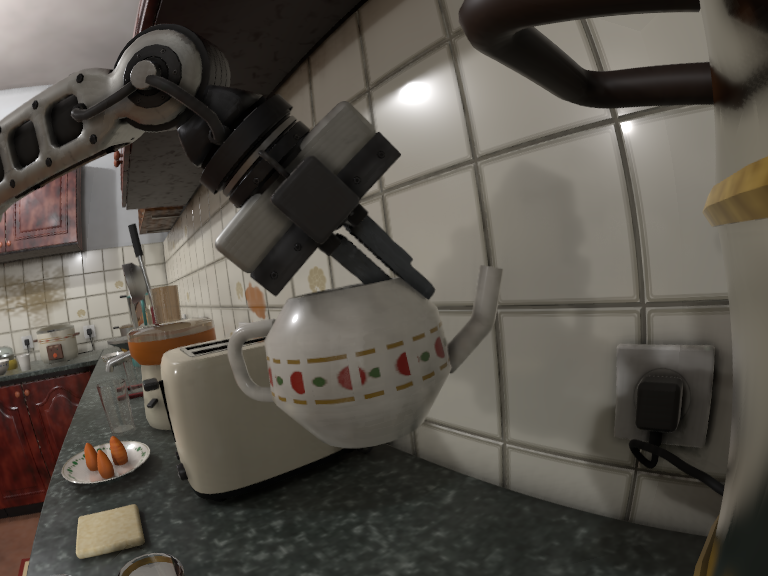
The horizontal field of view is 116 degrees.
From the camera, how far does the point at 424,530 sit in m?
0.329

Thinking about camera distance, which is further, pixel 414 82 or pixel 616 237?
pixel 414 82

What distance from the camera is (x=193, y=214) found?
1.407m

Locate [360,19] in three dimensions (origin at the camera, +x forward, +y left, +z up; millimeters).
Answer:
(467, 35, 400)

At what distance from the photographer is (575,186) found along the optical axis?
0.289 m

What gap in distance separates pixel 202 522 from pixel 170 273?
218.8 cm

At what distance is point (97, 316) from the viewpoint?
203.1 centimetres

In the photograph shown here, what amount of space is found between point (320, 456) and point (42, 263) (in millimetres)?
2552

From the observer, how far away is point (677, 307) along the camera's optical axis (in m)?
0.233

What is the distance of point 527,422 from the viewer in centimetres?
35.6

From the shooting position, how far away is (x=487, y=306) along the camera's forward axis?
235 millimetres

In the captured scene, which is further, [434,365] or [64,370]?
[64,370]

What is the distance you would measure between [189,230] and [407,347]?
1.584 metres

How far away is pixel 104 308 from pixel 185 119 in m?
2.604

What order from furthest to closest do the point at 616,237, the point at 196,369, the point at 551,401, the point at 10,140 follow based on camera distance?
the point at 196,369
the point at 551,401
the point at 616,237
the point at 10,140

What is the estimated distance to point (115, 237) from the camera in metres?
2.132

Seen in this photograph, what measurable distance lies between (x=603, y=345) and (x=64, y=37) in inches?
112.68

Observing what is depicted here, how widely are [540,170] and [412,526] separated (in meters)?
0.371

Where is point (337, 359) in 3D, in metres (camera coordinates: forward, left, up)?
(0.199, 0.025, -0.038)

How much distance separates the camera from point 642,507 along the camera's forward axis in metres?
0.255

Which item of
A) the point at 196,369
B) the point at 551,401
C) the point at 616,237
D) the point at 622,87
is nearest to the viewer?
the point at 622,87

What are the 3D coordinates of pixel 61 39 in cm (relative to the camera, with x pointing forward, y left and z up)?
(135.7, 197.7, 152.3)

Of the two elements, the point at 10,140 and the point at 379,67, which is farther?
the point at 379,67
